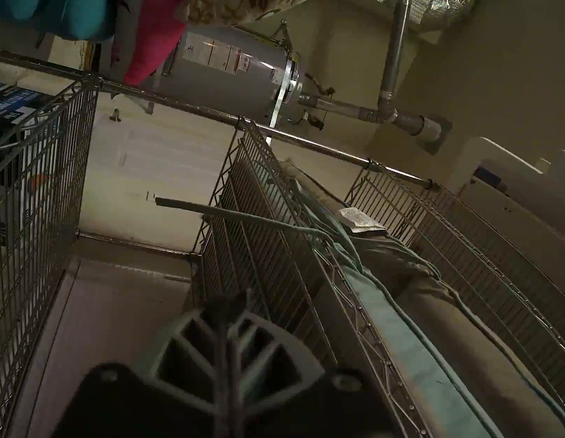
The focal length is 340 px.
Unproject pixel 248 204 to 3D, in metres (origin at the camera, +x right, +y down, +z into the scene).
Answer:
(-0.065, -0.030, 0.677)

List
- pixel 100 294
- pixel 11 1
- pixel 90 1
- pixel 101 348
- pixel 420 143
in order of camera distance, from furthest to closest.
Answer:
pixel 420 143 > pixel 100 294 > pixel 101 348 > pixel 90 1 > pixel 11 1

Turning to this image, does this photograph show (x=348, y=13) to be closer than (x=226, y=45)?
No

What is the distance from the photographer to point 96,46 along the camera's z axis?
1.902 m

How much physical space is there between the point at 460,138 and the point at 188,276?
224.8 cm

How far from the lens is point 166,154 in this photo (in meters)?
1.745

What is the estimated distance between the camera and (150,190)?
1.313 m

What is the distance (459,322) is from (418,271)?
9.4 centimetres

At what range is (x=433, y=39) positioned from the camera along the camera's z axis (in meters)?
2.813

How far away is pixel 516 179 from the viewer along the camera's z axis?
0.893 m

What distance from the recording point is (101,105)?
1930mm

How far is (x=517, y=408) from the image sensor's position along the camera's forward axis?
0.310m

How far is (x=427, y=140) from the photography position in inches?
108.15

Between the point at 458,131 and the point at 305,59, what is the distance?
1332 millimetres

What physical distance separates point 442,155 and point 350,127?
93.0 cm

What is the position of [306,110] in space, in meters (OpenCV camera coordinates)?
(0.212, -0.877, 2.756)

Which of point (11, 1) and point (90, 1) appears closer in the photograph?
point (11, 1)

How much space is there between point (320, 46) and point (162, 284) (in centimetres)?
249.8

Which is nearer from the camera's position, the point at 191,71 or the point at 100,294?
the point at 100,294

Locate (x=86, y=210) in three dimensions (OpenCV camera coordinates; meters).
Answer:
(-0.660, -0.031, 1.056)

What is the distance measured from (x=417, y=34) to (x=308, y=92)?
1.002 metres

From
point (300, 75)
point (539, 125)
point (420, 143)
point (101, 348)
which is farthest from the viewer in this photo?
point (420, 143)

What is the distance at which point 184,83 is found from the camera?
221.7cm
